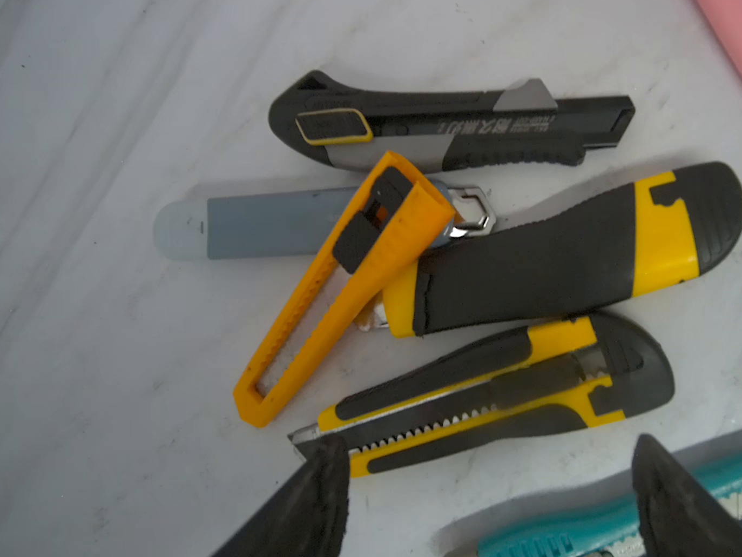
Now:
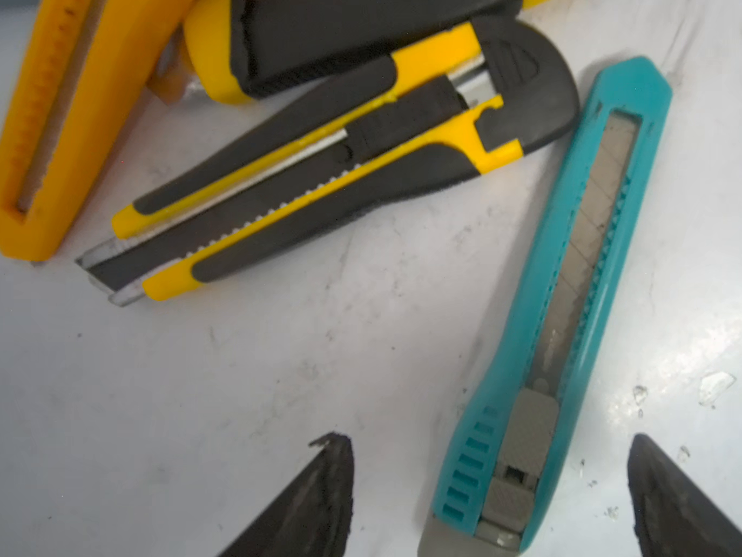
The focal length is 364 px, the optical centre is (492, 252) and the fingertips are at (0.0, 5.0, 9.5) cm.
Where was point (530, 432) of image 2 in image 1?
out of view
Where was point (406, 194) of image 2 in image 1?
[529, 435]
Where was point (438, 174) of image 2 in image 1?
[555, 425]
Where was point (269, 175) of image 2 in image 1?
[429, 400]
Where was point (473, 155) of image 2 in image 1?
[585, 416]
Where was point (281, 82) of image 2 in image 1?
[443, 329]
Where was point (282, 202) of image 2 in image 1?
[436, 423]
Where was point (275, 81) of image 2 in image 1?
[439, 331]
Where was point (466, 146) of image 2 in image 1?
[580, 409]
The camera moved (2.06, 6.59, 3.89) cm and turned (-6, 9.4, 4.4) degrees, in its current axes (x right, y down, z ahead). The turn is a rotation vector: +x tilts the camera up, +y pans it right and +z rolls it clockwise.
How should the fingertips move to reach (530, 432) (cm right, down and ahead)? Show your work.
Same point in image 1: out of view, so can't triangulate
Estimated depth ≈ 10.6 cm
Right of the camera ≈ 1.1 cm
Down from the camera ≈ 4.9 cm
From the fingertips = (right, down, depth) − fingertips = (1.1, 4.9, 10.6) − (0.0, 5.0, 9.5) = (1.1, -0.1, 1.1) cm
Between the fingers? maybe
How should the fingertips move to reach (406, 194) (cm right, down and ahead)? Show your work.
Same point in image 1: (529, 435)
Lens distortion: small, but non-square pixels can throw off triangulation
Estimated depth ≈ 10.7 cm
Right of the camera = (x − centre x) × depth / focal length = (406 − 492) × 10.7 / 364 = -2.5 cm
Down from the camera = (y − centre y) × depth / focal length = (194 − 252) × 10.7 / 364 = -1.7 cm
From the fingertips = (right, down, depth) − fingertips = (-2.5, -1.7, 10.7) − (0.0, 5.0, 9.5) = (-2.5, -6.7, 1.2) cm
Between the fingers? no
